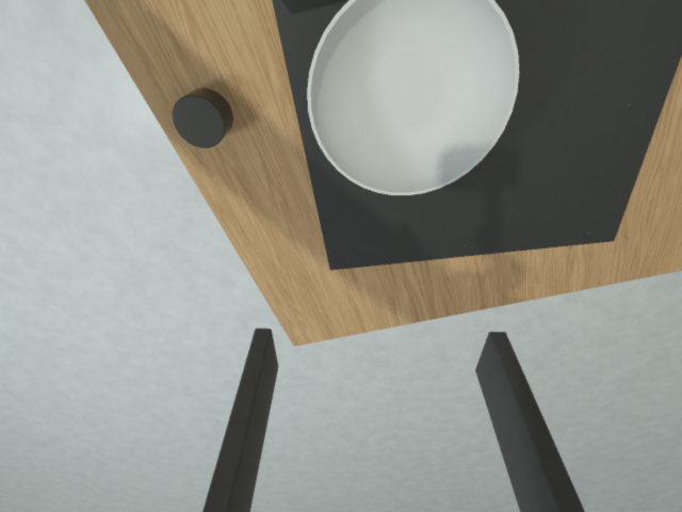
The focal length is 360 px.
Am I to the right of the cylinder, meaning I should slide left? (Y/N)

Y

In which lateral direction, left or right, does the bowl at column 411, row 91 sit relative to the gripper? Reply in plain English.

Relative to the end effector, the bowl falls on the right.

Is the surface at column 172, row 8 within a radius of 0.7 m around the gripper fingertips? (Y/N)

Y

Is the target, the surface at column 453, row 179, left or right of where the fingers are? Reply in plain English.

Relative to my fingers, the surface at column 453, row 179 is on my right.

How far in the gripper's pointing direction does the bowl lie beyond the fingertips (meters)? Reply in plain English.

Only counting the approach direction, the bowl is forward of the fingertip plane by 0.303 m.

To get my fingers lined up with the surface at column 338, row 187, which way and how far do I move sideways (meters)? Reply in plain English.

With respect to the gripper tips, the lateral displacement of the surface at column 338, row 187 is 0.025 m left.

